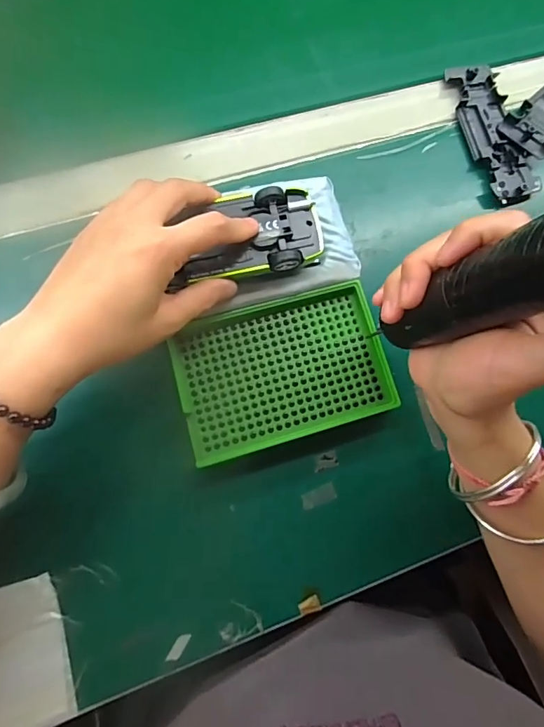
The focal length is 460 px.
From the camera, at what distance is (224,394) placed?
1.025 feet

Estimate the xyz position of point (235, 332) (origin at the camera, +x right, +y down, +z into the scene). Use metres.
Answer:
(-0.025, -0.023, 0.318)

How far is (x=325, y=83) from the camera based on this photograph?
0.372 meters

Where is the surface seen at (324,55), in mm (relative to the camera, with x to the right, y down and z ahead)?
(46, -272, 373)

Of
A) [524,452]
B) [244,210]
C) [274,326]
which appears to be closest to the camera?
[524,452]

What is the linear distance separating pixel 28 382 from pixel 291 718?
18.6 cm

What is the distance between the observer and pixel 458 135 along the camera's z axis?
36.4 cm

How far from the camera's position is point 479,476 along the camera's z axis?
267mm

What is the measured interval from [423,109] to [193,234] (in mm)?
255

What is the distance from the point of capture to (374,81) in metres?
0.370

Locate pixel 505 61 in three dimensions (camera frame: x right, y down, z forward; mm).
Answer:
(207, -267, 373)

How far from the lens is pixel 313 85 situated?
37.2 centimetres

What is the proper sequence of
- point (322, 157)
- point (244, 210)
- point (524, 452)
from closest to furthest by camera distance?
point (524, 452), point (244, 210), point (322, 157)

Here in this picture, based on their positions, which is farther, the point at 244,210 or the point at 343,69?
the point at 343,69

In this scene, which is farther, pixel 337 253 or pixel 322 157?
pixel 322 157

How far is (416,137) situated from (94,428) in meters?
0.333

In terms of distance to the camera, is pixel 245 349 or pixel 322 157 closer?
pixel 245 349

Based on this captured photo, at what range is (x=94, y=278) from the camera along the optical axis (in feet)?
0.758

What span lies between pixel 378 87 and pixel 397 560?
0.368 meters

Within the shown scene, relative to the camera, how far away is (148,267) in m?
0.233

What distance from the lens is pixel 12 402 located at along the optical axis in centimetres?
22.3

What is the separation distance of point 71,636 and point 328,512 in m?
0.171

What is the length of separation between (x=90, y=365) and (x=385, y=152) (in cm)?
28.1
